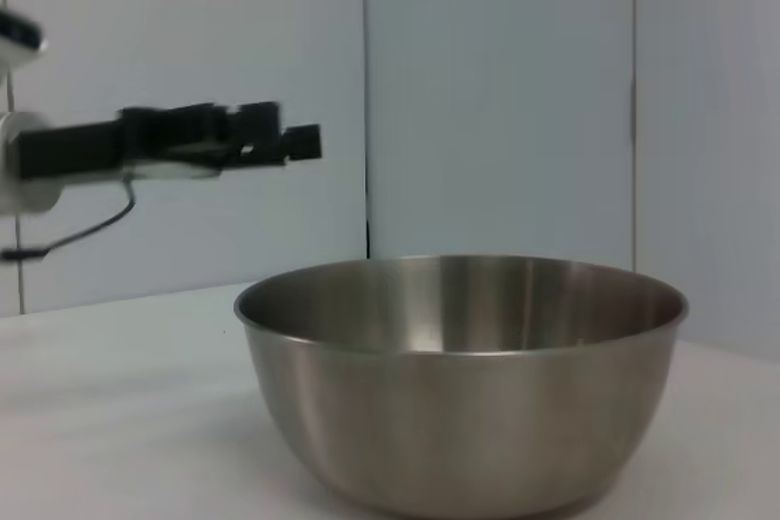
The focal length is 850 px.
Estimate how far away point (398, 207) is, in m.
0.98
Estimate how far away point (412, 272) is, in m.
0.51
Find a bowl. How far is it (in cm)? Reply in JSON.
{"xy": [457, 386], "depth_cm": 32.8}
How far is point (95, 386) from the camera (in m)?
0.58
